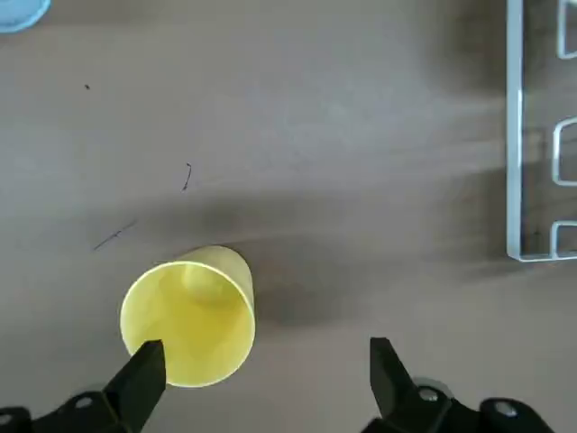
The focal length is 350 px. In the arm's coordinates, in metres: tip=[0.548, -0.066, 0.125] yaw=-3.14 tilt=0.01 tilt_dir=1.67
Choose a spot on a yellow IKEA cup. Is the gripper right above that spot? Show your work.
Yellow IKEA cup: at (189, 317)
Going straight down, the gripper lands at: (279, 267)
Gap right in the picture ≈ -0.064 m
Gap up in the picture ≈ -0.028 m
Picture right, in the arm's axes = (cos(yaw), sin(yaw)) = (cos(-3.14), sin(-3.14)) = (-1.000, -0.002)
Picture up, in the arm's axes = (-sin(yaw), cos(yaw)) = (0.002, -1.000)
Move = gap right × picture right + gap up × picture up = -0.064 × (-1.000, -0.002) + (-0.028) × (0.002, -1.000) = (0.064, 0.028) m
Target = tip + move = (0.548, -0.066) + (0.064, 0.028) = (0.612, -0.038) m
Length of the move = √(0.064² + 0.028²) = 0.070 m
Lined up (within 0.02 m)? 0.070 ≥ 0.02, so no
